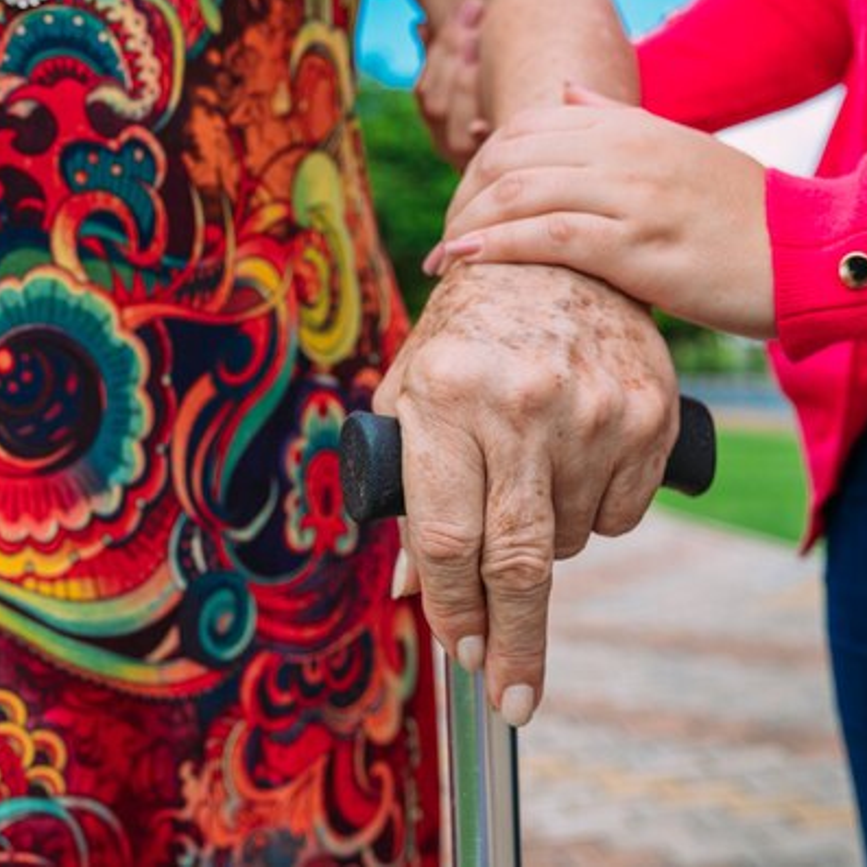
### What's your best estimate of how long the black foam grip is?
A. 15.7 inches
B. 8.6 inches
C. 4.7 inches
C. 4.7 inches

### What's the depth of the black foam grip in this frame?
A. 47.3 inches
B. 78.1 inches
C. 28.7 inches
C. 28.7 inches

